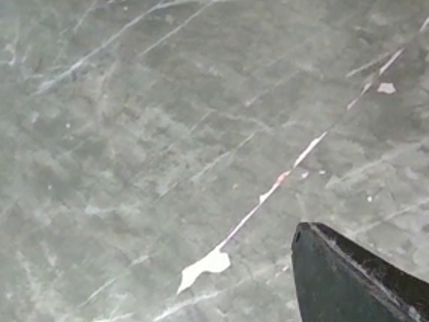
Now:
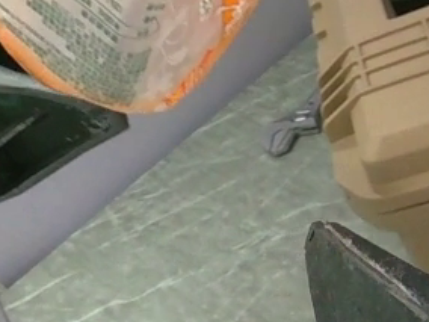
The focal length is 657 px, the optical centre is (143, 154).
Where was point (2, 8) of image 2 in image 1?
out of view
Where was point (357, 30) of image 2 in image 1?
out of view
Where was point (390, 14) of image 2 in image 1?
out of view
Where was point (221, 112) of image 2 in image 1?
out of view
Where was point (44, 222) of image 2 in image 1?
out of view
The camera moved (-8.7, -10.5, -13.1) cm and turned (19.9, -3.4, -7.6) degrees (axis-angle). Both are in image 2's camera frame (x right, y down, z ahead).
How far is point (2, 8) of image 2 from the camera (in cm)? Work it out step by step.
Same point in image 1: out of view, so can't triangulate
Depth ≈ 18.5 cm
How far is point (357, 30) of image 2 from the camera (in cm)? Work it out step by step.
Same point in image 1: out of view, so can't triangulate
Depth ≈ 48.1 cm
